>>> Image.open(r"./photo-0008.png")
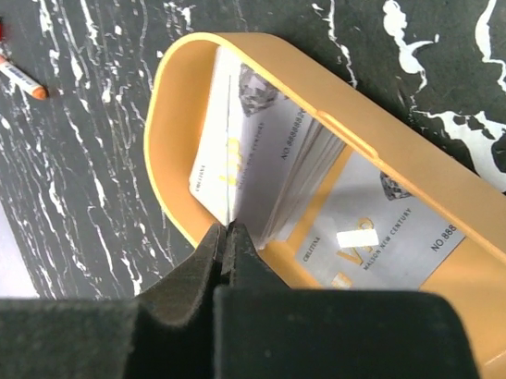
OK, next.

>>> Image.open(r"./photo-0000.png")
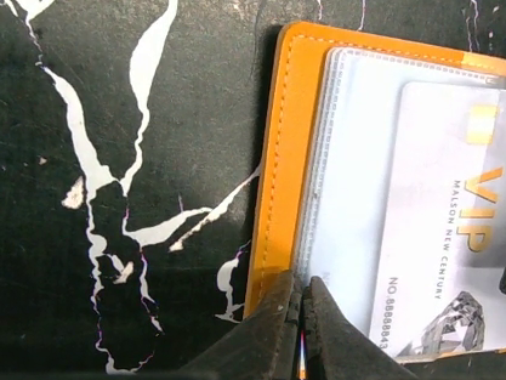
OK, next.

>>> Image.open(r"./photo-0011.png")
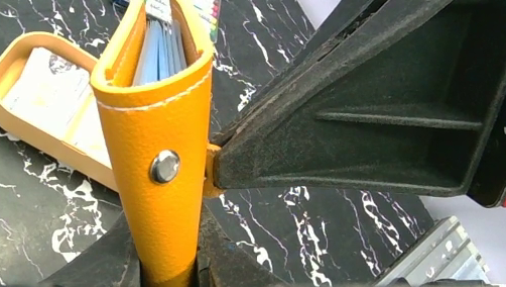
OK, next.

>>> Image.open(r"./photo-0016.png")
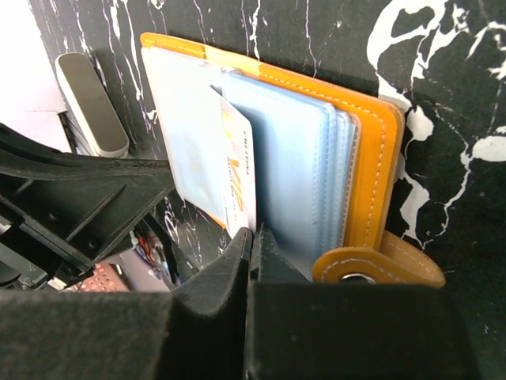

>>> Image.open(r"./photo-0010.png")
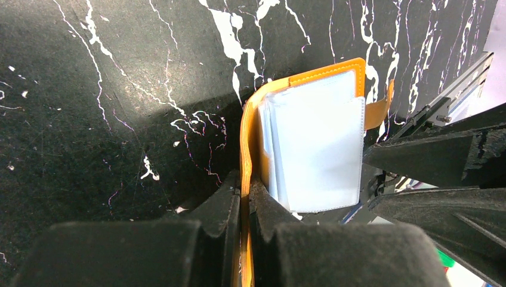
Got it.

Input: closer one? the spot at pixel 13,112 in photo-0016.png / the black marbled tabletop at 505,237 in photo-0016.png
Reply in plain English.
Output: Looks like the black marbled tabletop at 505,237 in photo-0016.png.
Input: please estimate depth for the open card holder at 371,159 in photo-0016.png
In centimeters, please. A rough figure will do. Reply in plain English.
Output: Somewhere near 9 cm.
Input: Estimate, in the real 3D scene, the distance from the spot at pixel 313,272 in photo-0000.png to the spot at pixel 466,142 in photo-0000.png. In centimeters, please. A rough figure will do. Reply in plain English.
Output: About 6 cm apart.
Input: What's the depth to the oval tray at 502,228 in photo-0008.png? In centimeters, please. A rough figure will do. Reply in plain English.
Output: About 12 cm.
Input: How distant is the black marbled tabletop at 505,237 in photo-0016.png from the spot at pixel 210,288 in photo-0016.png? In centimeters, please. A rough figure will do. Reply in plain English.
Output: Roughly 7 cm in a straight line.
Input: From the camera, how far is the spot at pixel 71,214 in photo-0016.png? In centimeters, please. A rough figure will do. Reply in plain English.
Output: The spot at pixel 71,214 in photo-0016.png sits about 22 cm away.
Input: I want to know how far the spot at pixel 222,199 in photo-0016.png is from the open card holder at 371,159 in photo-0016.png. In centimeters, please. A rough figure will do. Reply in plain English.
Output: Roughly 10 cm.
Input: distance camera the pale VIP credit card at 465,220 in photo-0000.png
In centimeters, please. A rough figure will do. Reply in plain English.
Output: About 16 cm from the camera.
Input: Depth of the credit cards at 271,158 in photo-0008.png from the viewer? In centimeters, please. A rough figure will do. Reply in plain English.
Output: Around 17 cm.
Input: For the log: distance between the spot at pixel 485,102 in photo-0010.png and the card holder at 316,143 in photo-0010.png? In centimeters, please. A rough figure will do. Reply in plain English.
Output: Best guess: 59 cm.
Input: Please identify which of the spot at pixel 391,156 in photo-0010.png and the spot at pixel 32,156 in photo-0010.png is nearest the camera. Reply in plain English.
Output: That would be the spot at pixel 32,156 in photo-0010.png.
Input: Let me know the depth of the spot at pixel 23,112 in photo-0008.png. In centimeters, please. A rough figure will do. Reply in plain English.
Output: I'd say 45 cm.
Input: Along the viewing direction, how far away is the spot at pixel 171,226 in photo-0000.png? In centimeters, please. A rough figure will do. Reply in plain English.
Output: Roughly 14 cm.
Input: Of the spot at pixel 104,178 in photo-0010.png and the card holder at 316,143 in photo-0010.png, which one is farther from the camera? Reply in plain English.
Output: The card holder at 316,143 in photo-0010.png sits farther back.
